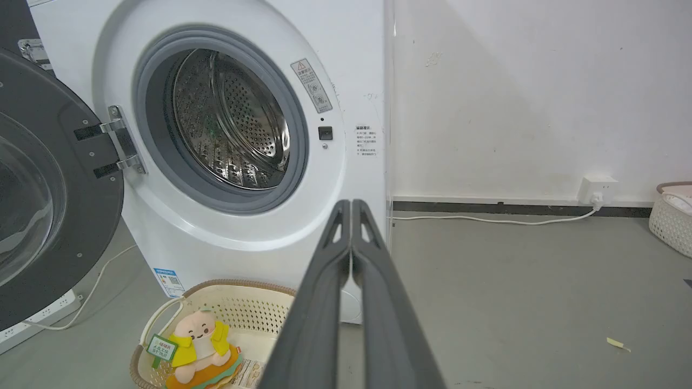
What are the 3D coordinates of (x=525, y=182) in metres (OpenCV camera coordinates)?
(0.625, -0.031, 0.903)

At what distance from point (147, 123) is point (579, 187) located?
1240mm

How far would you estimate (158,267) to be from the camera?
2.180 ft

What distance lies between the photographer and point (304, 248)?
528 mm

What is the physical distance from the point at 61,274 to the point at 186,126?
0.36m

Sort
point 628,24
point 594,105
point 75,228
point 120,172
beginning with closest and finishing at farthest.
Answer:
point 75,228
point 120,172
point 628,24
point 594,105

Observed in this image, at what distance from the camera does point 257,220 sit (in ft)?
1.78

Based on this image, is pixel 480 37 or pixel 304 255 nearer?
pixel 304 255

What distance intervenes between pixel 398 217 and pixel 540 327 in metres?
0.54

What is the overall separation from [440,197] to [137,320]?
102.6cm

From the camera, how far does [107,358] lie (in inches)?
24.24

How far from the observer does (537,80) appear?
75.9cm

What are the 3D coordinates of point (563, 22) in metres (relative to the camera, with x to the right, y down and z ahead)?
(0.588, -0.456, 0.681)

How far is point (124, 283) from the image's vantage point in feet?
2.77

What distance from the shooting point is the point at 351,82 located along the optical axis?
1.196ft

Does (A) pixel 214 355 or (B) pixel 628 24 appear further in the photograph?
(B) pixel 628 24

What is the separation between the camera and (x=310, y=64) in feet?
1.25
